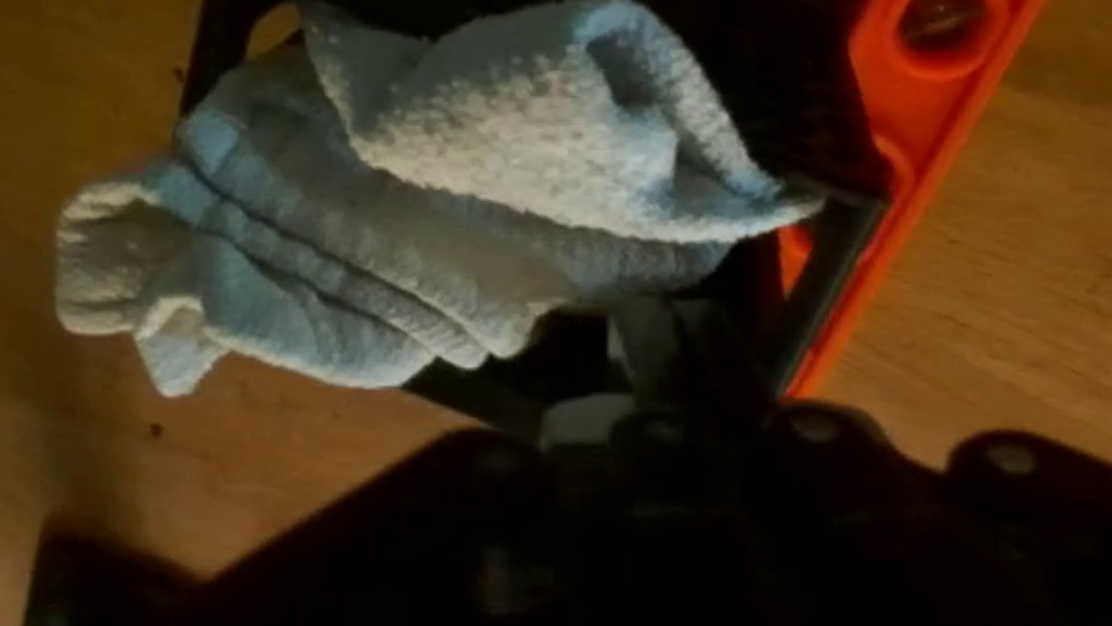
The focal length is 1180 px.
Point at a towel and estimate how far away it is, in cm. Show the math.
Pixel: (413, 254)
Opposite edges: (67, 204), (774, 176)
Size in the image = √((774 − 67)² + (204 − 176)²) = 708 px
Actual size ≈ 13.3 cm
Depth = focal length × actual size ÷ size in the image = 1180 × 13.3 ÷ 708 = 22.2 cm
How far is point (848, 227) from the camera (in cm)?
21.5
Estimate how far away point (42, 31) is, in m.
0.39
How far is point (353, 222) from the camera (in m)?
0.23
